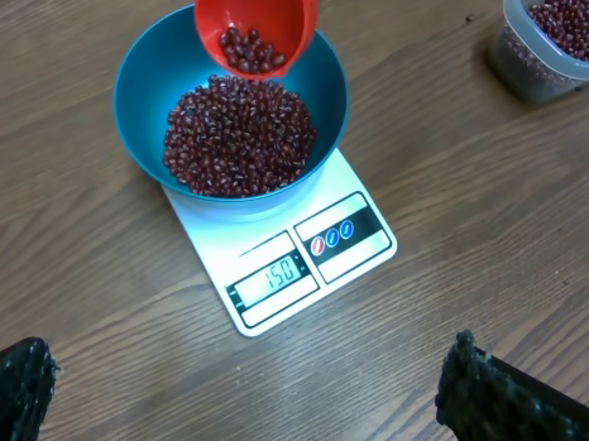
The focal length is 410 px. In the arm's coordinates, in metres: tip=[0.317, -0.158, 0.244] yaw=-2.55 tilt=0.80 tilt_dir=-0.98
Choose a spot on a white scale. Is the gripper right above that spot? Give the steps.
White scale: at (283, 249)
Spot straight below the gripper: (249, 363)
Gap right in the picture ≈ 0.027 m
Gap up in the picture ≈ 0.090 m
Picture right, in the arm's axes = (cos(yaw), sin(yaw)) = (cos(-2.55), sin(-2.55)) = (-0.830, -0.558)
Picture up, in the arm's axes = (-sin(yaw), cos(yaw)) = (0.558, -0.830)
Move = gap right × picture right + gap up × picture up = 0.027 × (-0.830, -0.558) + 0.090 × (0.558, -0.830) = (0.028, -0.090) m
Target = tip + move = (0.317, -0.158) + (0.028, -0.090) = (0.345, -0.248) m
Distance to move = √(0.028² + (-0.090)²) = 0.094 m
Lined up (within 0.02 m)? 0.094 ≥ 0.02, so no
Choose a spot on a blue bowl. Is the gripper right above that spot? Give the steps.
Blue bowl: at (168, 65)
Spot straight below the gripper: (249, 363)
Gap right in the picture ≈ -0.070 m
Gap up in the picture ≈ 0.230 m
Picture right, in the arm's axes = (cos(yaw), sin(yaw)) = (cos(-2.55), sin(-2.55)) = (-0.830, -0.558)
Picture up, in the arm's axes = (-sin(yaw), cos(yaw)) = (0.558, -0.830)
Move = gap right × picture right + gap up × picture up = -0.070 × (-0.830, -0.558) + 0.230 × (0.558, -0.830) = (0.186, -0.152) m
Target = tip + move = (0.317, -0.158) + (0.186, -0.152) = (0.503, -0.310) m
Distance to move = √(0.186² + (-0.152)²) = 0.240 m
Lined up (within 0.02 m)? 0.240 ≥ 0.02, so no
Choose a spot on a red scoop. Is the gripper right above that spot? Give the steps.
Red scoop: at (278, 12)
Spot straight below the gripper: (249, 363)
Gap right in the picture ≈ 0.013 m
Gap up in the picture ≈ 0.178 m
Picture right, in the arm's axes = (cos(yaw), sin(yaw)) = (cos(-2.55), sin(-2.55)) = (-0.830, -0.558)
Picture up, in the arm's axes = (-sin(yaw), cos(yaw)) = (0.558, -0.830)
Move = gap right × picture right + gap up × picture up = 0.013 × (-0.830, -0.558) + 0.178 × (0.558, -0.830) = (0.089, -0.155) m
Target = tip + move = (0.317, -0.158) + (0.089, -0.155) = (0.406, -0.313) m
Distance to move = √(0.089² + (-0.155)²) = 0.179 m
Lined up (within 0.02 m)? 0.179 ≥ 0.02, so no
